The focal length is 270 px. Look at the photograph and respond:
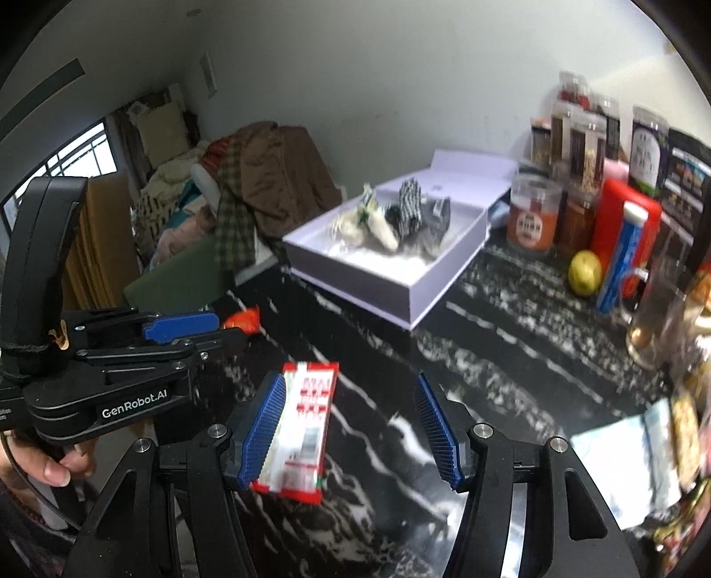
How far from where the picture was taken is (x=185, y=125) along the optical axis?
2.078m

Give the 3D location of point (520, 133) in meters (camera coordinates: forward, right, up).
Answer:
(0.419, 0.363, 0.366)

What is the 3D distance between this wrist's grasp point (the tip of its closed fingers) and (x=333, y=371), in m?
0.140

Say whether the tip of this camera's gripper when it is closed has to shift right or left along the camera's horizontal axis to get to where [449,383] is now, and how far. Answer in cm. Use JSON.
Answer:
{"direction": "right", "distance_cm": 9.1}

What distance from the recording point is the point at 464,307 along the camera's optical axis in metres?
0.307

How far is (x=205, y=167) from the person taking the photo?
73.0cm

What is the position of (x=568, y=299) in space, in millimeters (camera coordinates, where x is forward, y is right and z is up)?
(279, 287, 6)

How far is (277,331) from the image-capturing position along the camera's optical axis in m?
0.328

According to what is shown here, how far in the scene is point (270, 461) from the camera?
19.6 cm

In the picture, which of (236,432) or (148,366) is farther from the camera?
(148,366)

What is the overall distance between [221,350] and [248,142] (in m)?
0.863

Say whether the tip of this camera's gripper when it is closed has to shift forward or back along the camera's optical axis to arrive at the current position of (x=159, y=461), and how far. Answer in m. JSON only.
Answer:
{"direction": "back", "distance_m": 0.069}

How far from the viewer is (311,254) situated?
355mm

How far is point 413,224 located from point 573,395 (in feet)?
0.926

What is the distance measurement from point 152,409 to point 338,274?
273 millimetres

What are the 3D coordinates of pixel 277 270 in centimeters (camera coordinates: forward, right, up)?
(43.8, -12.1, 5.5)

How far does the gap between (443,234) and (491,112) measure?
400 mm

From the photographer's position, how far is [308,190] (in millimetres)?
925

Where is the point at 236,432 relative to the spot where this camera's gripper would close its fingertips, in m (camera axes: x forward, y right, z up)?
(-0.051, -0.039, -0.006)

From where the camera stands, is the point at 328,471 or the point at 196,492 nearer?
the point at 196,492

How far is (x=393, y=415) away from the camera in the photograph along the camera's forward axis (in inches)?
8.79

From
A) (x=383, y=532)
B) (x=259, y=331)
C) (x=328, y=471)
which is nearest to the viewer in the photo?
(x=383, y=532)

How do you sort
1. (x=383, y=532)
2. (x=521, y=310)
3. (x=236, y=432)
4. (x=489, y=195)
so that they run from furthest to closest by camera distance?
1. (x=489, y=195)
2. (x=521, y=310)
3. (x=383, y=532)
4. (x=236, y=432)

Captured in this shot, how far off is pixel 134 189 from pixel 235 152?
9.511ft

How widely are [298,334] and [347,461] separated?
0.164 metres

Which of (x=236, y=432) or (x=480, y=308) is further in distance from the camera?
(x=480, y=308)

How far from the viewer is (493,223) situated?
0.421 m
